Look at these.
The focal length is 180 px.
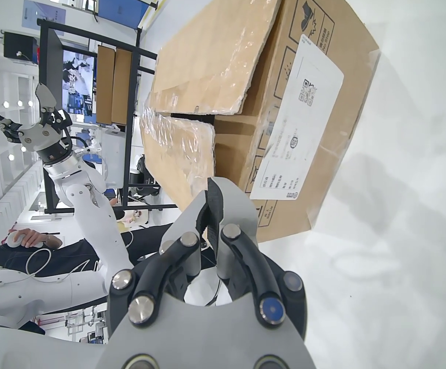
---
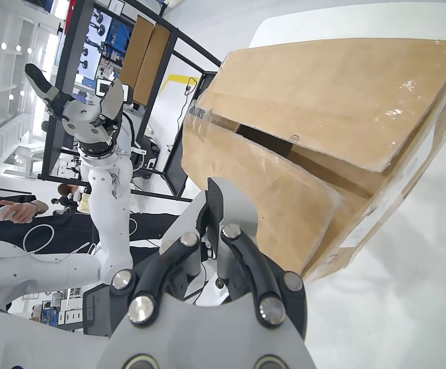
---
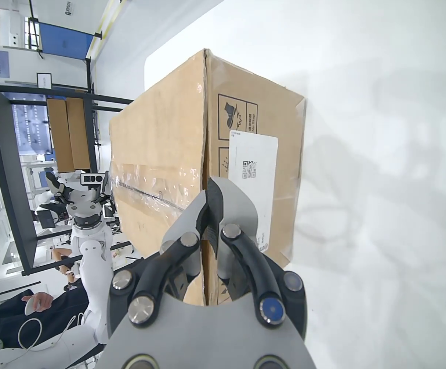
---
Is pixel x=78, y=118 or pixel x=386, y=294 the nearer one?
Pixel x=386, y=294

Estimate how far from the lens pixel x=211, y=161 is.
Approximately 151 mm

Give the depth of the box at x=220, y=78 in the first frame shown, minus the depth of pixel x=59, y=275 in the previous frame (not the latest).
-247 mm

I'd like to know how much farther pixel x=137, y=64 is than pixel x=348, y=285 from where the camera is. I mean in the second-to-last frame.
Approximately 371 mm

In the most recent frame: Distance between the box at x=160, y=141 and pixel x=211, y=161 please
Approximately 69 mm

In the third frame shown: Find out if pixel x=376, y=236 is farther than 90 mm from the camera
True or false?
True

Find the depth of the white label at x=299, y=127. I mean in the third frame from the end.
Approximately 161 mm

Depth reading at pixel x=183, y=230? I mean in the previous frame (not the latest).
Approximately 89 mm

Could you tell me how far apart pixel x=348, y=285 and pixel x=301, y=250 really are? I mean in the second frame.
Approximately 181 mm

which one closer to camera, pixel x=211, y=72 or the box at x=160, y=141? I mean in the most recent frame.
Pixel x=211, y=72

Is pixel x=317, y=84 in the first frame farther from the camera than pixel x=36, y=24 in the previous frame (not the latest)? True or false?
False

